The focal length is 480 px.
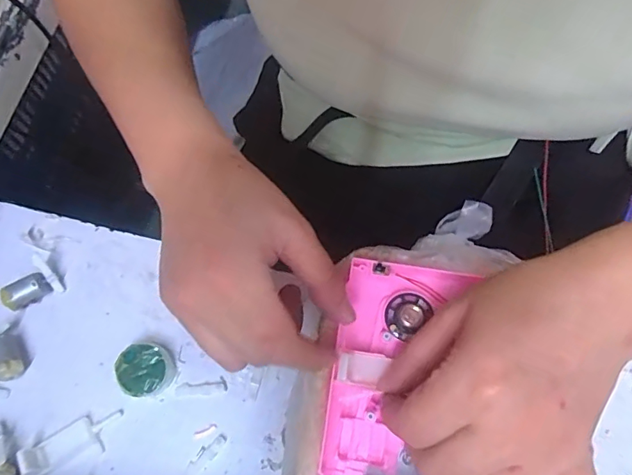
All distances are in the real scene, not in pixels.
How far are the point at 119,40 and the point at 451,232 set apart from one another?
0.239 meters

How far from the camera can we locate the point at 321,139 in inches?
15.27

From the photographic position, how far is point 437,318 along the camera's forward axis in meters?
0.239

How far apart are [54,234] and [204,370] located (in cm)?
14.8

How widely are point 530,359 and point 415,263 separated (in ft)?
0.333

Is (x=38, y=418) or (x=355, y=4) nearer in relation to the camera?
(x=355, y=4)

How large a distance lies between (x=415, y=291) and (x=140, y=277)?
0.186 meters

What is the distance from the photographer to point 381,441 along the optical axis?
263 mm

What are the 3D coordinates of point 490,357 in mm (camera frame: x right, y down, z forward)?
(72, 50, 197)

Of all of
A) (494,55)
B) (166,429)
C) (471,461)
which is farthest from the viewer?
(166,429)

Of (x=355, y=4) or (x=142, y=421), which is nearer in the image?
(x=355, y=4)

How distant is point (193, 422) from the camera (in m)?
0.295

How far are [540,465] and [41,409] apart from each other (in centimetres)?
28.7

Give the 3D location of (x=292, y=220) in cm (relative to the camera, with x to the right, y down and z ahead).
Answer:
(-1.2, -0.9, 24.8)

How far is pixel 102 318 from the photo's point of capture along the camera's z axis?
0.319 m

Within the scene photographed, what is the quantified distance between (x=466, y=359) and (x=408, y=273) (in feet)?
0.288

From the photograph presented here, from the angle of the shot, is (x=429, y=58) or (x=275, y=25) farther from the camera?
(x=275, y=25)

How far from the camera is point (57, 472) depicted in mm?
285

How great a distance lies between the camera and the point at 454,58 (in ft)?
0.760

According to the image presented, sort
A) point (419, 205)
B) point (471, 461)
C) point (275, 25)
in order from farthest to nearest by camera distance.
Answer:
point (419, 205) > point (275, 25) > point (471, 461)

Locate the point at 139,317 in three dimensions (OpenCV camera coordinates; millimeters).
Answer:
(-119, 54, 321)

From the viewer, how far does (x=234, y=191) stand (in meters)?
0.241

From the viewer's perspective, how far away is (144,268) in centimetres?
33.0
